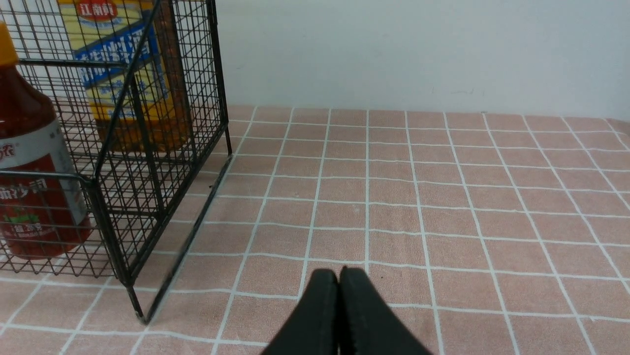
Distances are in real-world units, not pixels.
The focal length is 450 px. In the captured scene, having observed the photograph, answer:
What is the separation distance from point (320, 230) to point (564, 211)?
0.242 m

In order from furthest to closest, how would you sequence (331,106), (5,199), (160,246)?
(331,106) → (160,246) → (5,199)

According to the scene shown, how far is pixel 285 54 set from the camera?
61.1cm

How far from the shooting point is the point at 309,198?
0.458 metres

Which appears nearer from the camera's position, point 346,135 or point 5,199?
point 5,199

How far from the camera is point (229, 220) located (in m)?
0.429

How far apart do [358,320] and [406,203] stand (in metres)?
0.373

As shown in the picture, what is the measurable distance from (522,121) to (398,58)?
18.9 centimetres

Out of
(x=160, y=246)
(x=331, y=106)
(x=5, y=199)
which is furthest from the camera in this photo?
(x=331, y=106)

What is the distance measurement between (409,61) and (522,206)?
0.257 meters

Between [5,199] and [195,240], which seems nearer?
[5,199]

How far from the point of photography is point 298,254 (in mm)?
390

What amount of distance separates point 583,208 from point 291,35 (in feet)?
1.323

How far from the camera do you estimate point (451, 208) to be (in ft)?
1.459

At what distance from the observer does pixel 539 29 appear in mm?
566

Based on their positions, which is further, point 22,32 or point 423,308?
point 22,32

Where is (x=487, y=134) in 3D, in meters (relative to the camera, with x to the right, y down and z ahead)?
(0.209, -0.065, 0.575)

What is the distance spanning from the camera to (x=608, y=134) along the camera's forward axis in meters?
0.576

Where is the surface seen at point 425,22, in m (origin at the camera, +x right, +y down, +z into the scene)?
(0.128, -0.208, 0.571)

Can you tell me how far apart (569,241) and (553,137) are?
20.9 centimetres

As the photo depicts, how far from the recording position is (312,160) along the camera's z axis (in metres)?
0.521

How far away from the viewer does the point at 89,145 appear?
531 mm

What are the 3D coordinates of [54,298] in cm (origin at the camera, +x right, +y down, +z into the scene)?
(-21.1, 8.8, 35.0)
